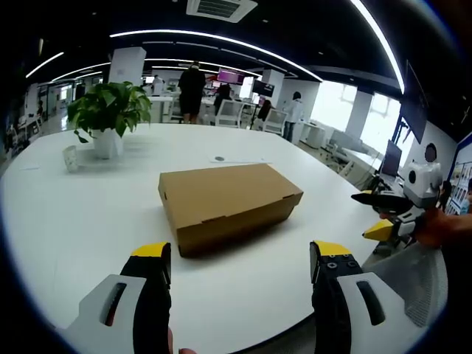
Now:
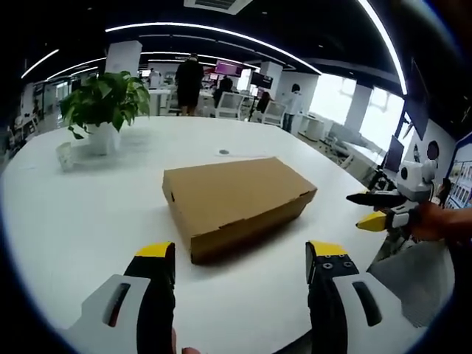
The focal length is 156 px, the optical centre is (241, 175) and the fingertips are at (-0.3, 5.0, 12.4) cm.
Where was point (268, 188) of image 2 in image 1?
[253, 190]
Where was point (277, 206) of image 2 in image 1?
[259, 206]
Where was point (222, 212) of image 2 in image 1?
[207, 210]
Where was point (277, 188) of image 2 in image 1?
[262, 190]
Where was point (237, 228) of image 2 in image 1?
[220, 224]
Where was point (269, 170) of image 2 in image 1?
[258, 175]
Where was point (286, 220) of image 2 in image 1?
[274, 221]
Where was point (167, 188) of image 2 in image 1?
[162, 189]
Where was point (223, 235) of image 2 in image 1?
[207, 230]
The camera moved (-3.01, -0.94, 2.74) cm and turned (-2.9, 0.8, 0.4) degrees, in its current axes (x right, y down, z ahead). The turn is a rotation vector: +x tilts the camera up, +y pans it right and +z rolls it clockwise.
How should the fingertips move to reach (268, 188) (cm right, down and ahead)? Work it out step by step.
Match in image 1: (253, 190)
Lens distortion: small
Without the rotation = (253, 190) rotated by (2.9, -0.8, -0.4) degrees = (251, 182)
Shift in x = 251 − 268 = -17 px
Pixels from centre = 251 − 241 = 10 px
Depth = (focal length × move right − pixels from centre × move ahead) ÷ shift = (156 × (-3.01) − 10 × 2.74) ÷ (-17) = (-469.56 − 27.4) ÷ (-17) = -496.96 ÷ (-17) = 29.2 cm
Right of the camera = (x − centre x) × depth ÷ focal length = (268 − 241) × 29.2 ÷ 156 = 5.1 cm
Down from the camera = (y − centre y) × depth ÷ focal length = (188 − 175) × 29.2 ÷ 156 = 2.4 cm
From the fingertips = (right, down, depth) − fingertips = (5.1, 2.4, 29.2) − (-0.3, 5.0, 12.4) = (5.4, -2.6, 16.8) cm
If I closed now, would that point be between the fingertips? no
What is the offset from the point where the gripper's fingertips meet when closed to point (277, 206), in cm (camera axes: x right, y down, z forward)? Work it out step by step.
Match in image 1: (259, 206)
Lens distortion: small
Without the rotation = (259, 206) rotated by (2.9, -0.8, -0.4) degrees = (257, 198)
Shift in x = 257 − 277 = -20 px
Pixels from centre = 257 − 241 = 16 px
Depth = (focal length × move right − pixels from centre × move ahead) ÷ shift = (156 × (-3.01) − 16 × 2.74) ÷ (-20) = (-469.56 − 43.84) ÷ (-20) = -513.4 ÷ (-20) = 25.7 cm
Right of the camera ≈ 6.1 cm
Down from the camera ≈ 5.3 cm
From the fingertips = (right, down, depth) − fingertips = (6.1, 5.3, 25.7) − (-0.3, 5.0, 12.4) = (6.4, 0.3, 13.3) cm
If I closed now, would that point be between the fingertips? no
